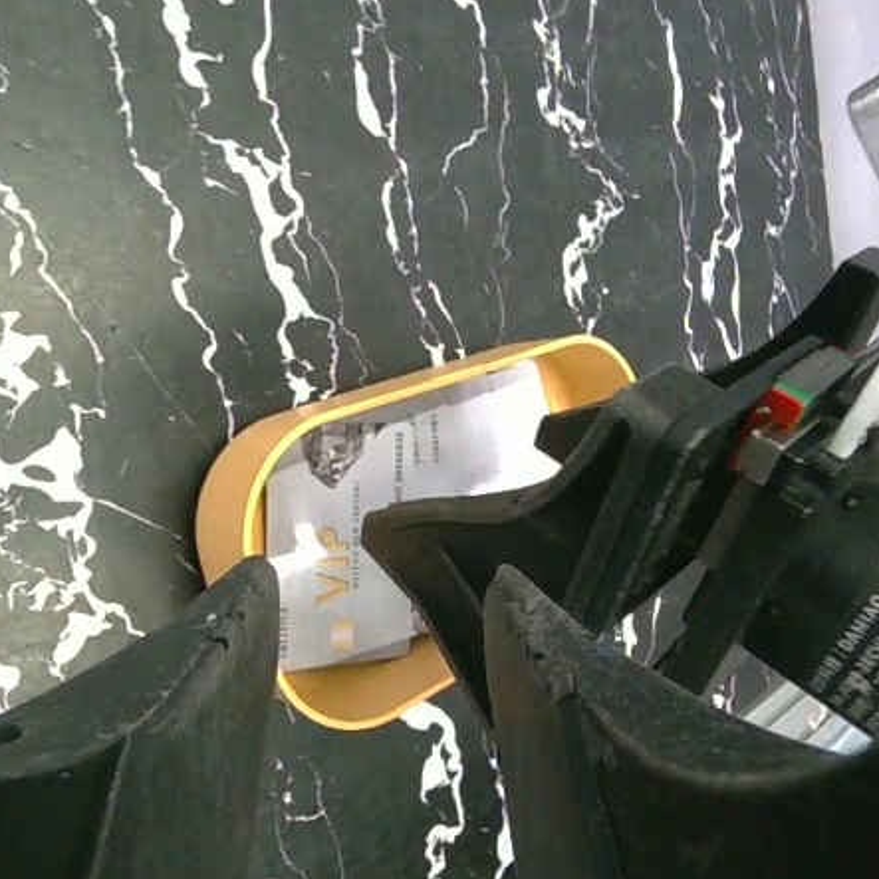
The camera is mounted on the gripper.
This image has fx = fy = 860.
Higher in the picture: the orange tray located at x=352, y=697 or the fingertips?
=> the fingertips
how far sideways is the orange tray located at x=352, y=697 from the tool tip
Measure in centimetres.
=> left: 1.1 centimetres
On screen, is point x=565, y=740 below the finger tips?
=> yes
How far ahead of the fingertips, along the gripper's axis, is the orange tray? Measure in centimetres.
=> 4.4 centimetres
